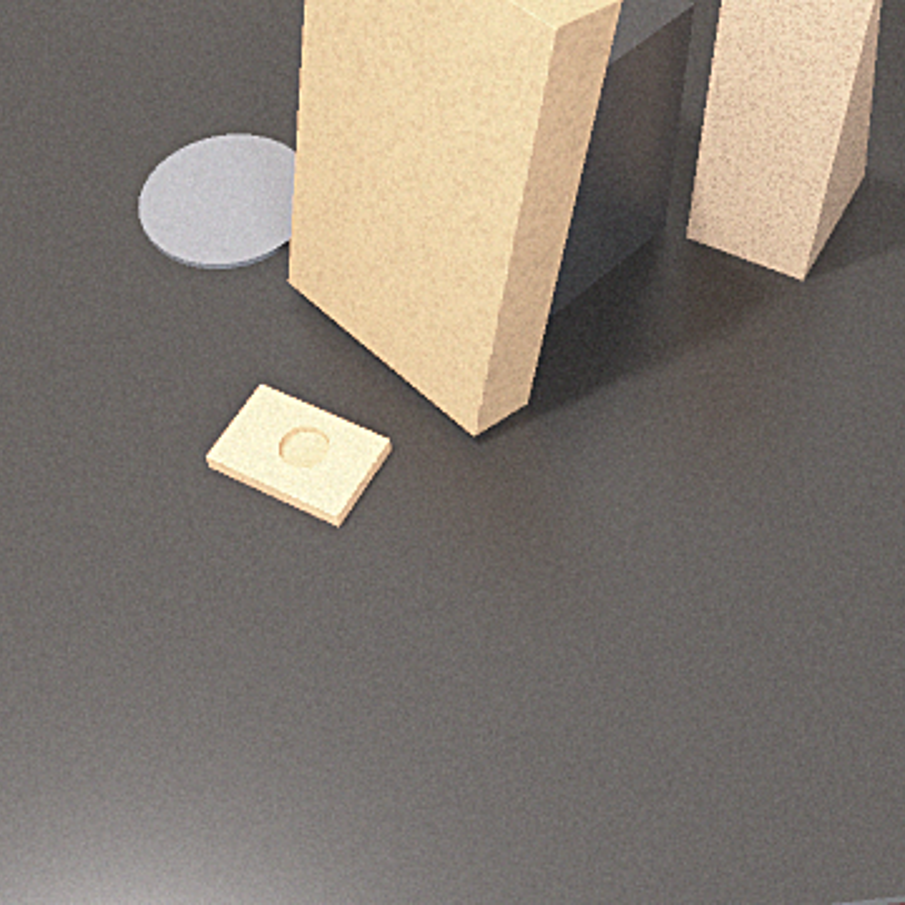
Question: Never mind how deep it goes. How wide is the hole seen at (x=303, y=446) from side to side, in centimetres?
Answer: 2.5

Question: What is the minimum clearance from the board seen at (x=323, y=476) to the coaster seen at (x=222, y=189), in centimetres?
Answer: 8.8

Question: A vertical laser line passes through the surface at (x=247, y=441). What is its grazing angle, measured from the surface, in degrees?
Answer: 90

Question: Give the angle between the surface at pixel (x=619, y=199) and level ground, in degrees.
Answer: 90

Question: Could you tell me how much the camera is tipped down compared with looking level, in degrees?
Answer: 56

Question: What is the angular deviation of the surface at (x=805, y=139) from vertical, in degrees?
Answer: 0

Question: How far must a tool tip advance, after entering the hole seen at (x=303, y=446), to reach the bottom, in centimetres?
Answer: 0.5

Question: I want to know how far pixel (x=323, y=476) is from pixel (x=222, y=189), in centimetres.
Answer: 20.7

